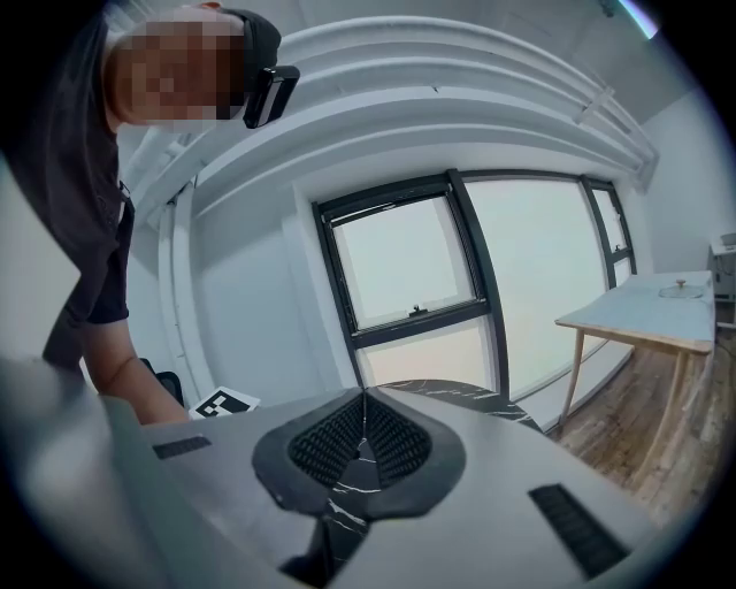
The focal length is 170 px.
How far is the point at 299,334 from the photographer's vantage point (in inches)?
28.85

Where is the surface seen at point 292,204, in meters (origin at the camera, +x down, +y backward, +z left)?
(-0.445, -0.725, 0.358)

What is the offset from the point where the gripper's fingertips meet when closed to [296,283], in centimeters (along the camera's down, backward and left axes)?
(-12.0, -62.0, 30.9)

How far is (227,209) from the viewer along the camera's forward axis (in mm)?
767

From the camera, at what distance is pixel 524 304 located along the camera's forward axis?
0.990 meters

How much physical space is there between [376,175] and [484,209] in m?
0.772

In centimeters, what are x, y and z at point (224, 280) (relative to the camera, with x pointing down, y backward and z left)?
(-9.9, -76.6, 75.8)

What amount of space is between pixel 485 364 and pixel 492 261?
687mm

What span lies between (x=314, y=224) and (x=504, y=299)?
51.00 inches

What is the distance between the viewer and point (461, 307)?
0.969 meters

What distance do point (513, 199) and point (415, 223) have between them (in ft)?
2.760

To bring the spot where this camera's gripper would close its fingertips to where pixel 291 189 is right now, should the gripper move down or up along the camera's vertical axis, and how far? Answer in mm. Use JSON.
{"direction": "up", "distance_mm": 584}

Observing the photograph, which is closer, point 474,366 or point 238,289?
point 238,289

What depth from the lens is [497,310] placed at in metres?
0.907

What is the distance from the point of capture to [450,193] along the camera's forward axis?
94.4cm

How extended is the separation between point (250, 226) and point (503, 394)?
71.30 inches

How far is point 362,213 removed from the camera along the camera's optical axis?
3.221ft

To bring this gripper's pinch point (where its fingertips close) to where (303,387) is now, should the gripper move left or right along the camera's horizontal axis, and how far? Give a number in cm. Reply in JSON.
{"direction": "left", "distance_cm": 29.8}

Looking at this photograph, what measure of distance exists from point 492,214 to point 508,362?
104.8cm

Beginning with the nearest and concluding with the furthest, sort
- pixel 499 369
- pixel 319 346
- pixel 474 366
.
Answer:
pixel 319 346, pixel 499 369, pixel 474 366

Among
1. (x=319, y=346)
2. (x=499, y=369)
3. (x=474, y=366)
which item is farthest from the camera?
(x=474, y=366)

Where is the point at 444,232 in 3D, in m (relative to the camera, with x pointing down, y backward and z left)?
(-0.420, -1.023, -0.480)

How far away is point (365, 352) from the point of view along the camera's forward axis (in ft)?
3.408

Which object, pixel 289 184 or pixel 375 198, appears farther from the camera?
pixel 375 198

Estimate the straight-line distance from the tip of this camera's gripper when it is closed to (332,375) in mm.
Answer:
694

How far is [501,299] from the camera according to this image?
3.273ft

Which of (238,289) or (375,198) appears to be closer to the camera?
(238,289)
